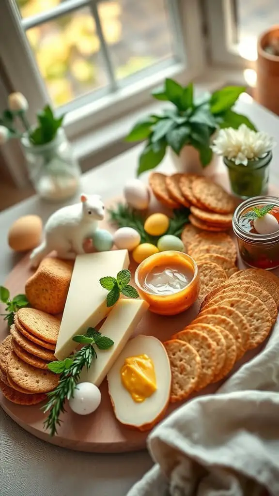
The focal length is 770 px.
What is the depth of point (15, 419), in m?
0.67
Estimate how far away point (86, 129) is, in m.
0.99
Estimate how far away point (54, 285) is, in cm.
71.7
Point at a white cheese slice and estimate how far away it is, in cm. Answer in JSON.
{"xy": [86, 296], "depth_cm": 70.1}
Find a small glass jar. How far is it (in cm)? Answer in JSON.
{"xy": [53, 167], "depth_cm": 86.0}
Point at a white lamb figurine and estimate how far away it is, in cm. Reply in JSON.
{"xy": [70, 229], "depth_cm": 74.0}
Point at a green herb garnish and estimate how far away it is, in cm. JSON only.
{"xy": [71, 375], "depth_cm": 65.2}
